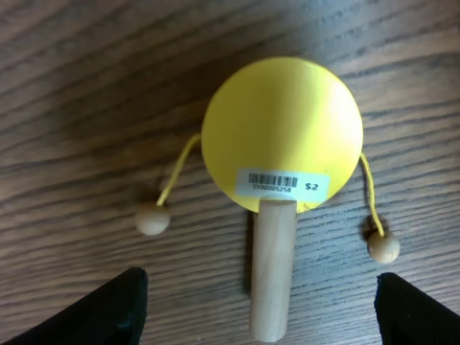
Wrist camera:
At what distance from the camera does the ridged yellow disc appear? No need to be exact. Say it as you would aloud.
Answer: Nine centimetres
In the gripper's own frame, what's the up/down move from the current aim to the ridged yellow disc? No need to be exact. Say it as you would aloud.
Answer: Four centimetres up
